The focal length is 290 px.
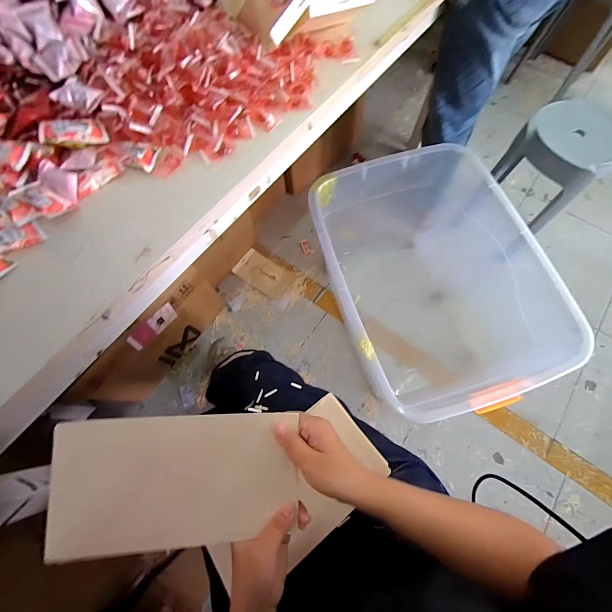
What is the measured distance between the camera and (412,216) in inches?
42.13

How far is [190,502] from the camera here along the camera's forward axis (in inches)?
12.51

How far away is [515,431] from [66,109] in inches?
51.34

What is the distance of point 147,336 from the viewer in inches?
32.45

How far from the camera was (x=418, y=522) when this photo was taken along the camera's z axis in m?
0.283

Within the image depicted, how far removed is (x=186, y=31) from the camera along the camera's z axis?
42.0cm

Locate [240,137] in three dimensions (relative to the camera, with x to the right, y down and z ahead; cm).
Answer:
(-9.4, -24.4, 42.7)

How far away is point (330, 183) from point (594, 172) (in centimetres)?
71.2

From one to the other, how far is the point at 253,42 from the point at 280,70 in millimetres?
59

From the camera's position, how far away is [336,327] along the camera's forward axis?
104.8 cm

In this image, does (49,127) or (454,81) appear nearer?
(49,127)

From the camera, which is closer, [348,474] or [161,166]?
[348,474]

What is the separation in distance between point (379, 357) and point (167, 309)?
0.699 m

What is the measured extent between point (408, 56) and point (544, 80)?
0.836m

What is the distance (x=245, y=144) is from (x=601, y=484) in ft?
4.256

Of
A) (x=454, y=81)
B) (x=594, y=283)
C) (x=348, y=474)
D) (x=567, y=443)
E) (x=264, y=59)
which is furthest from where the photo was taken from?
(x=594, y=283)

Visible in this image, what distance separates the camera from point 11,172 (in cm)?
40.0

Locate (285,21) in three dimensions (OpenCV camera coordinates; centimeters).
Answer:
(-2.9, -41.8, 42.9)

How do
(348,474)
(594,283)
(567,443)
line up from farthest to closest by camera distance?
(594,283), (567,443), (348,474)

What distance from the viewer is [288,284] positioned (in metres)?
1.129

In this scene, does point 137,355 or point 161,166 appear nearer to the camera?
point 161,166

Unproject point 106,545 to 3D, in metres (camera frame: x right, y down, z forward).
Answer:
(-0.198, 0.238, 0.304)

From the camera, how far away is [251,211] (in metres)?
1.088
